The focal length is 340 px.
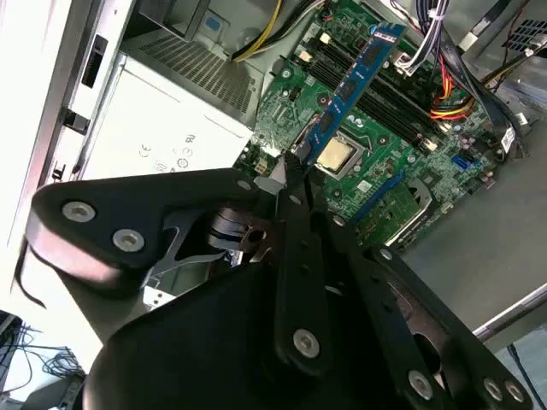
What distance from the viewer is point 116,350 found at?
0.178ft

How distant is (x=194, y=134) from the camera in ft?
0.640

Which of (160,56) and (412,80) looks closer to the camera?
(160,56)

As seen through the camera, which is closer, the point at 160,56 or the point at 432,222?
the point at 160,56

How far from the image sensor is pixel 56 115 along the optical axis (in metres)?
0.176

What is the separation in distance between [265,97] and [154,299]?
20.4 centimetres

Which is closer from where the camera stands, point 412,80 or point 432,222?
point 412,80

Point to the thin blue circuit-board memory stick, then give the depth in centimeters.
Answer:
[352,81], 14.9 centimeters

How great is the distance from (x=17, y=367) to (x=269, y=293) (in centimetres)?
247.5

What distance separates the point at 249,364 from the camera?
62 millimetres

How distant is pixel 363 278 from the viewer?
0.301 ft

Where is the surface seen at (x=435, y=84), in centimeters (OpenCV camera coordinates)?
(14.0, -10.2, 28.9)

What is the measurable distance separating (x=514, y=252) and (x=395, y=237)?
102 millimetres

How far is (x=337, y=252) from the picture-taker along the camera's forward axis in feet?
0.346

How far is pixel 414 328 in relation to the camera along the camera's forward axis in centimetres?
10.0

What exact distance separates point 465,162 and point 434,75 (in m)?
0.112

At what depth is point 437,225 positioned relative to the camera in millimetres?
391

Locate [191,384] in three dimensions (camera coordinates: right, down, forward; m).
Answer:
(-0.013, 0.029, 0.054)
